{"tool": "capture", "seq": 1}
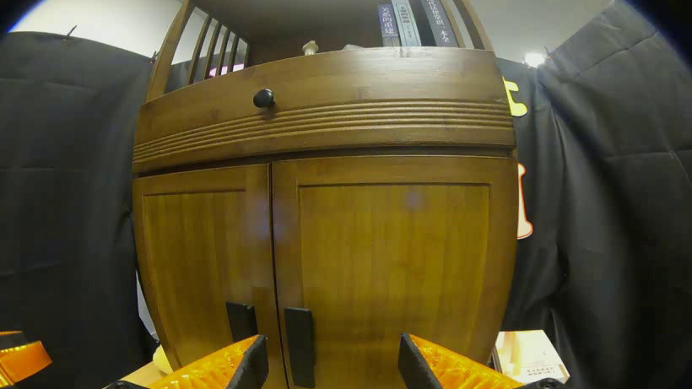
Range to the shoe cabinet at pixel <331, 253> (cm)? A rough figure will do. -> 28 cm
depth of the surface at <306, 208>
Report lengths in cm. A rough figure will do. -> 29 cm
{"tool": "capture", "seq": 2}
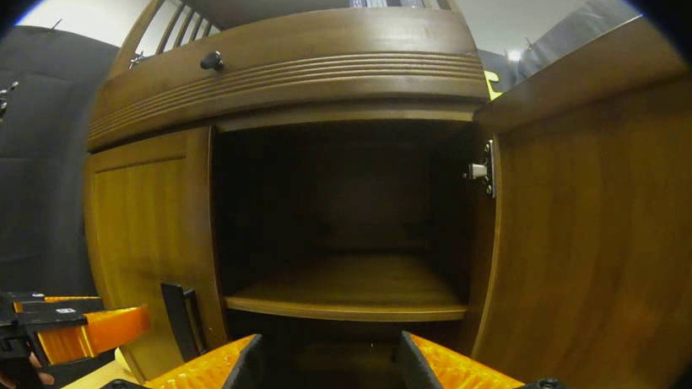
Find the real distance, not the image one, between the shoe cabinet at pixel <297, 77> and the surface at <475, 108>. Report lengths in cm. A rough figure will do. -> 18 cm
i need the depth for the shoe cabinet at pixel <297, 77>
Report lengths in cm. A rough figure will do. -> 24 cm
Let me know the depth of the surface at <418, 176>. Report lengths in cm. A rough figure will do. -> 57 cm
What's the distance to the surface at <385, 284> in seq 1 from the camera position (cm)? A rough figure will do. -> 27 cm
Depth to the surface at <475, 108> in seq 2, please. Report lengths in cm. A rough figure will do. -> 23 cm
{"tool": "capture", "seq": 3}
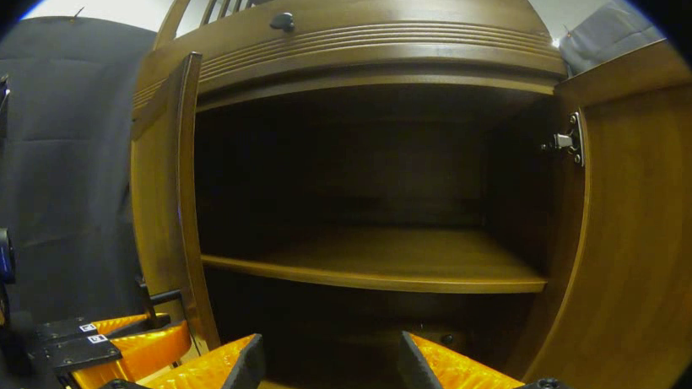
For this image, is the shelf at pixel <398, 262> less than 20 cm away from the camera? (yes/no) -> No
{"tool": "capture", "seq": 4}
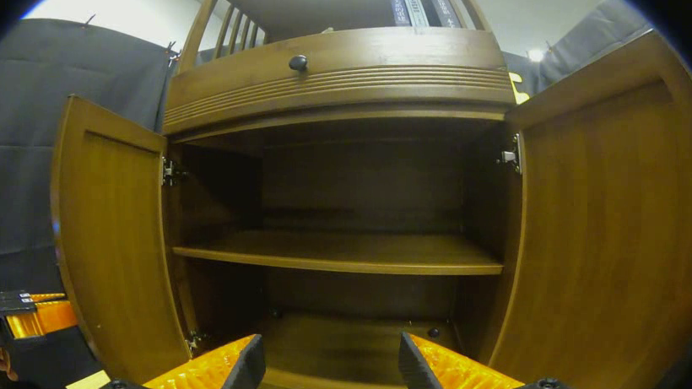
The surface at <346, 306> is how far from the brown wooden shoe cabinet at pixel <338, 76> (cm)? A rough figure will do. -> 64 cm
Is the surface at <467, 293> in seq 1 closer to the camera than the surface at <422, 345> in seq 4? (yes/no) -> No
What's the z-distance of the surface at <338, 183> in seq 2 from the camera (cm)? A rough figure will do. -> 59 cm
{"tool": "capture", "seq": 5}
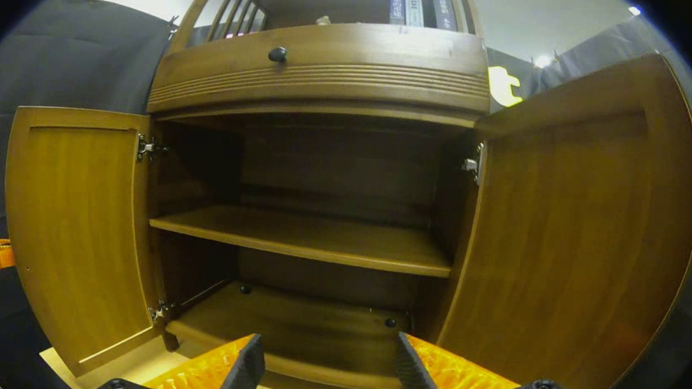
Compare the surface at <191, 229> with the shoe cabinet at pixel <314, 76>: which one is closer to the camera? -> The shoe cabinet at pixel <314, 76>
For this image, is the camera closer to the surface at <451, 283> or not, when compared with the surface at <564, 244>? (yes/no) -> No
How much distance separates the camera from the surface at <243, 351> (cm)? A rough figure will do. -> 11 cm
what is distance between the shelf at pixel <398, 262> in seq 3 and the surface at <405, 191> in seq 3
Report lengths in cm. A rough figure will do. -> 29 cm
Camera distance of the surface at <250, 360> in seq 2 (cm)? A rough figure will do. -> 11 cm
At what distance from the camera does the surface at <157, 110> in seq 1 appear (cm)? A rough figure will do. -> 35 cm
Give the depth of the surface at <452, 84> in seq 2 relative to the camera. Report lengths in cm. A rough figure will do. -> 23 cm
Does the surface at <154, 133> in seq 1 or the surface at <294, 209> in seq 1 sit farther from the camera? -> The surface at <154, 133> in seq 1
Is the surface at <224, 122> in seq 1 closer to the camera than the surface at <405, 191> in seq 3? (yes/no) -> Yes
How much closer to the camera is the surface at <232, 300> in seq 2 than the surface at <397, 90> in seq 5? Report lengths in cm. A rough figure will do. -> 5 cm
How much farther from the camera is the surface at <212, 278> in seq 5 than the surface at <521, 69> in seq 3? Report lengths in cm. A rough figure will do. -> 45 cm
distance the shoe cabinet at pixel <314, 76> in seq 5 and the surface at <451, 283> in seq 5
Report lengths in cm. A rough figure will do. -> 37 cm
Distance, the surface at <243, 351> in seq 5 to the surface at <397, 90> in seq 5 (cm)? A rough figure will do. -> 34 cm
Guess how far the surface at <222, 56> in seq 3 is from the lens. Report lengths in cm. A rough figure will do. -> 26 cm
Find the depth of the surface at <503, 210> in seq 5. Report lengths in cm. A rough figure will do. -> 23 cm
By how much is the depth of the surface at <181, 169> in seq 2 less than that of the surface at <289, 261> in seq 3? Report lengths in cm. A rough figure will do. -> 6 cm
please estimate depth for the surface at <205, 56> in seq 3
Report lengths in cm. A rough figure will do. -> 27 cm
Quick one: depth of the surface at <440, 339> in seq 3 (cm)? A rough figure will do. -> 50 cm
